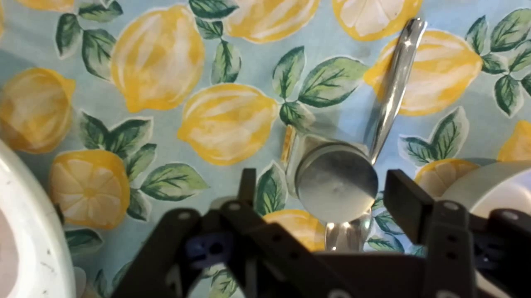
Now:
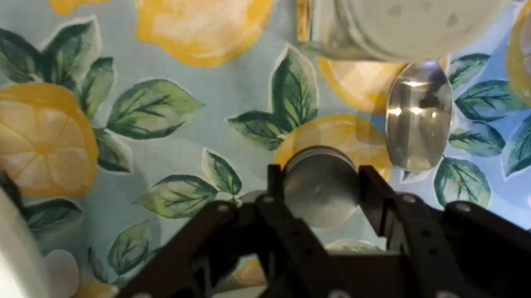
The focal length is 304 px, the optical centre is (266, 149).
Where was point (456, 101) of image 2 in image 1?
[375, 217]
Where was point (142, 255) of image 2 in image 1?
hidden
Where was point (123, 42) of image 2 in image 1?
[166, 137]
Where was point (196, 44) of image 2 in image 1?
[214, 149]
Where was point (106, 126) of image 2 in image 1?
[139, 188]
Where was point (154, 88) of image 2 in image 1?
[178, 168]
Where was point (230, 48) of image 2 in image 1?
[236, 155]
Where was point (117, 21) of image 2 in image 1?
[166, 125]
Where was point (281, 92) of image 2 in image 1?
[263, 188]
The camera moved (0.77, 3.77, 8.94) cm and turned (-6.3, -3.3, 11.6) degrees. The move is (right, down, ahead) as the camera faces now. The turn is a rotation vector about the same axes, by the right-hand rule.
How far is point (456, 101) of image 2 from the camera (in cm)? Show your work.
Match in image 1: (375, 217)
Lens distortion: small
Corrected for the turn = (375, 217) rotated by (6.3, 3.3, -11.6) degrees = (402, 159)
Shift in y = 159 − 101 = 58 px
Pixels from centre = 159 − 149 = 10 px
Depth = (focal length × move down − pixels from centre × move ahead) ÷ shift = (304 × 3.77 − 10 × 8.94) ÷ 58 = (1146.08 − 89.4) ÷ 58 = 1056.68 ÷ 58 = 18.2 cm
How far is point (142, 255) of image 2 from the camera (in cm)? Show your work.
Match in image 1: hidden, so can't triangulate
Depth ≈ 21.5 cm
